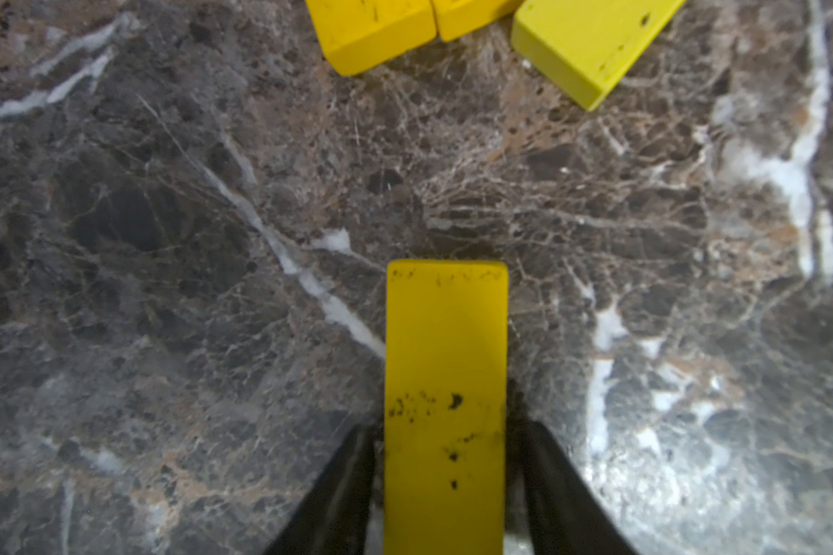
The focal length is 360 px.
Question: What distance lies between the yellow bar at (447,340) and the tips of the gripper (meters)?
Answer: About 0.029 meters

